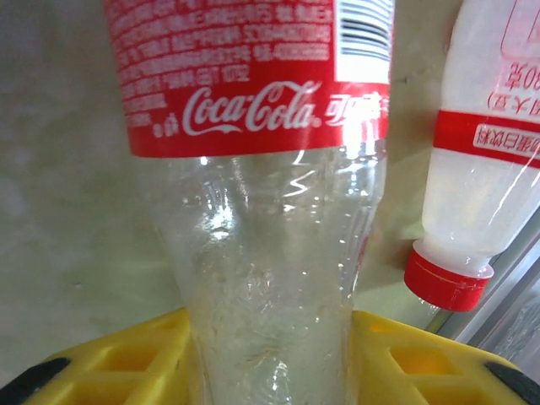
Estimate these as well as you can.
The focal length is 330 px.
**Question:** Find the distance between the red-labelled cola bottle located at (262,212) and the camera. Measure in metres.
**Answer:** 0.068 m

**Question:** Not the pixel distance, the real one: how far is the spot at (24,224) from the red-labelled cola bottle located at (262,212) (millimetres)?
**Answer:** 98 mm

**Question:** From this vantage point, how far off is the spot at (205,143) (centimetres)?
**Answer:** 6.3 cm

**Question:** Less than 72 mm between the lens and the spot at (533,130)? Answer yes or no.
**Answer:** no

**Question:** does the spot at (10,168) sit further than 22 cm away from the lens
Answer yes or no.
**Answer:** no

